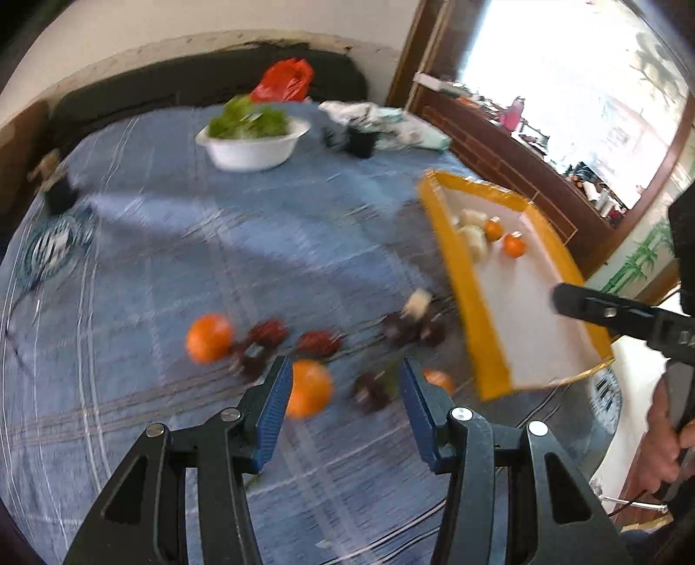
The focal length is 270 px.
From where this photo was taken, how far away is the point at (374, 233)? 29.8 cm
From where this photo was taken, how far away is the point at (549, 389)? 21.7 cm
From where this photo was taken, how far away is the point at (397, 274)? 25.2 cm
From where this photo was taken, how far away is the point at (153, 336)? 17.2 cm
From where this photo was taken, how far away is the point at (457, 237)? 25.9 cm
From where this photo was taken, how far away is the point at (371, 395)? 17.3 cm
